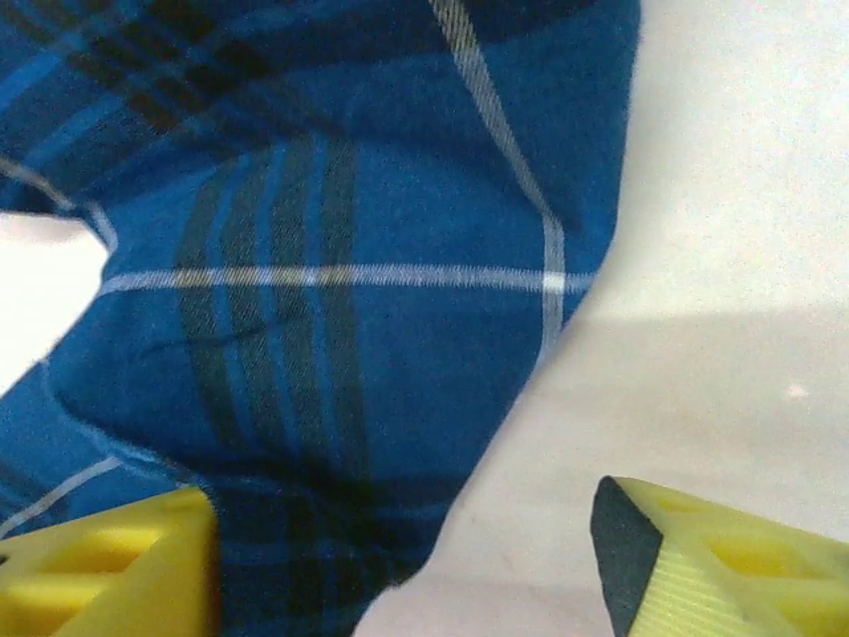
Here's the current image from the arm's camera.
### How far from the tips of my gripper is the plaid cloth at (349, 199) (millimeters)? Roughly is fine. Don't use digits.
sixty millimetres

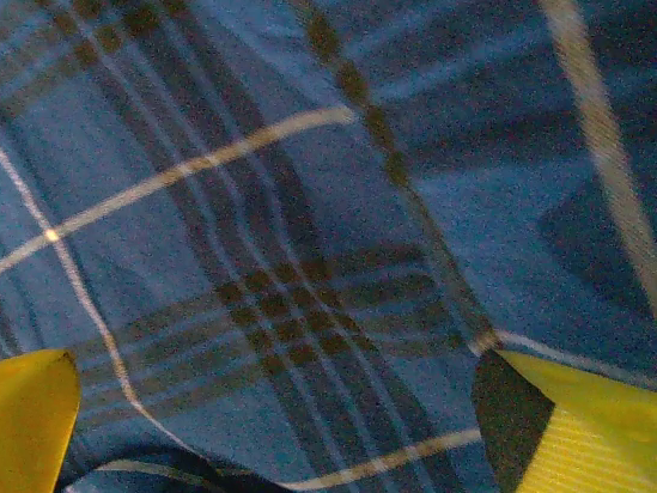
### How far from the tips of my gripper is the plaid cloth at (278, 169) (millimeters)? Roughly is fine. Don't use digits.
fifty-two millimetres

